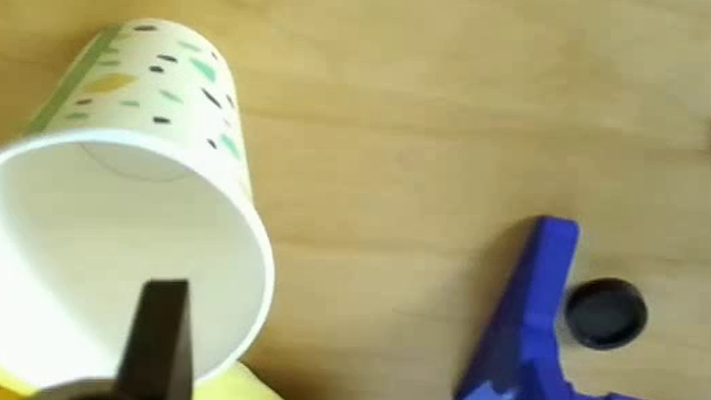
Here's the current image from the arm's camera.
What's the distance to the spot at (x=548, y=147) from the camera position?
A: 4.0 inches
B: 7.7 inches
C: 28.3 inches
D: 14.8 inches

D: 14.8 inches

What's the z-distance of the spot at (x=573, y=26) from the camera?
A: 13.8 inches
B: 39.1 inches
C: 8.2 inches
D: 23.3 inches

A: 13.8 inches

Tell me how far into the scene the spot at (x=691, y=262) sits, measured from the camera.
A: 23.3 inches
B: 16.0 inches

B: 16.0 inches

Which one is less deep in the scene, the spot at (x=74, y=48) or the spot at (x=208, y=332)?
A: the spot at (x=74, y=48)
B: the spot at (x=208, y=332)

B: the spot at (x=208, y=332)

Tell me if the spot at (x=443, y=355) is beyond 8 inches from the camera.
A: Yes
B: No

A: Yes

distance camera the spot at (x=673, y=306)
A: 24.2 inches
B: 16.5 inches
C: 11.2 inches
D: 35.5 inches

B: 16.5 inches

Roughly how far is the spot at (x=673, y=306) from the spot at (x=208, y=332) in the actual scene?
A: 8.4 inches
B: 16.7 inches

A: 8.4 inches

